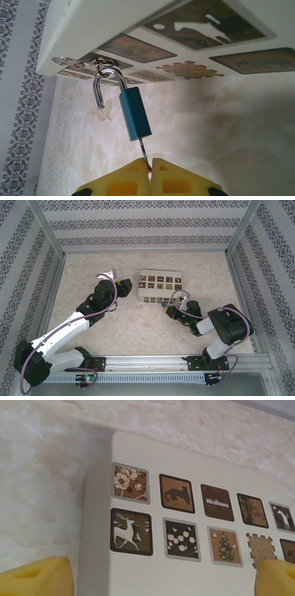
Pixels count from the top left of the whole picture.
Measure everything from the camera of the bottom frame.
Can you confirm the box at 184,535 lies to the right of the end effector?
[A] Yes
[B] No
A
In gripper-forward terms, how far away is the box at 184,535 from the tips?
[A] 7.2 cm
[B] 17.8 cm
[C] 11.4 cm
B
